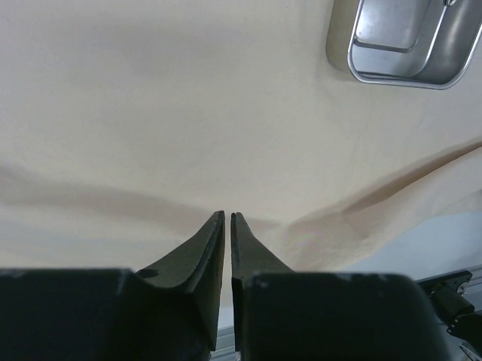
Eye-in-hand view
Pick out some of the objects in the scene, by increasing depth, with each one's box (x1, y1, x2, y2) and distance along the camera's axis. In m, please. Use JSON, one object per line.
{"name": "beige cloth", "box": [0, 0, 482, 270], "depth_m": 0.263}
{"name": "silver metal tray", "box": [326, 0, 482, 89], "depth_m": 0.335}

